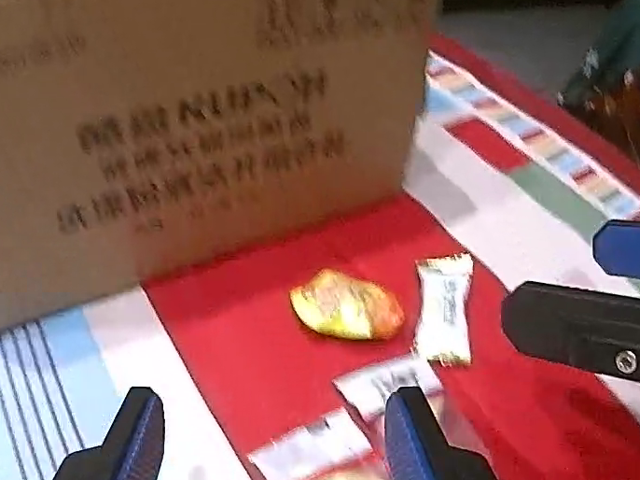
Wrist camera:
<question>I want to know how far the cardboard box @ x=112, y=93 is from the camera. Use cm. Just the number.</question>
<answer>18.7</answer>
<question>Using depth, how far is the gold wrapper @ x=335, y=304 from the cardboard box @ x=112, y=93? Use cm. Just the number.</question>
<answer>12.2</answer>
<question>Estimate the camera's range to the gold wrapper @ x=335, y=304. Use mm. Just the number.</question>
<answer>237</answer>
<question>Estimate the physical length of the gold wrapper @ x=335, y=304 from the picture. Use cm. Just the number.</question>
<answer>4.8</answer>
